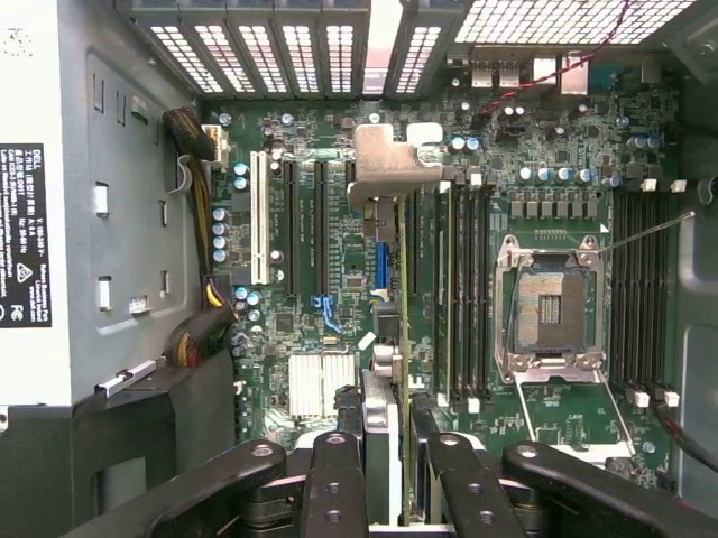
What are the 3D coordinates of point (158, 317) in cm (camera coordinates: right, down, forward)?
(-10.5, 2.3, 23.2)

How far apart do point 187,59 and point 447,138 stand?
16.6 cm

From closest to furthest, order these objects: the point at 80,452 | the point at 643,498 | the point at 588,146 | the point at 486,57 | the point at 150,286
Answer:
the point at 643,498 → the point at 80,452 → the point at 150,286 → the point at 486,57 → the point at 588,146

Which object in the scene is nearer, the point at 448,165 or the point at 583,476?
the point at 583,476

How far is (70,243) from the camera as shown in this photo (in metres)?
0.156

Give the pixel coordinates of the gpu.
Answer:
[401,281]

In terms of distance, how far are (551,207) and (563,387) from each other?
12.5cm

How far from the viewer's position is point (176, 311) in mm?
257

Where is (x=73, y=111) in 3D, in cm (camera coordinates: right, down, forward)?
(-10.3, -5.9, 15.9)

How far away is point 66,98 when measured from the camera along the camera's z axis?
0.155m

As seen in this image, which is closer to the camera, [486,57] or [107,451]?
[107,451]

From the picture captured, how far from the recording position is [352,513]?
0.074m

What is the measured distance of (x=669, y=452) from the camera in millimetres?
311

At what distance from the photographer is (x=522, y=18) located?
0.233m

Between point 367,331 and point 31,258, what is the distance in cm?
19.7

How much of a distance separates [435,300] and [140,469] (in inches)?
7.76

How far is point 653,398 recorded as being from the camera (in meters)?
0.291

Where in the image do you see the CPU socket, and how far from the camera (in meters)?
[550, 308], 0.303 meters

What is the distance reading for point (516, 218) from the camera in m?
0.301
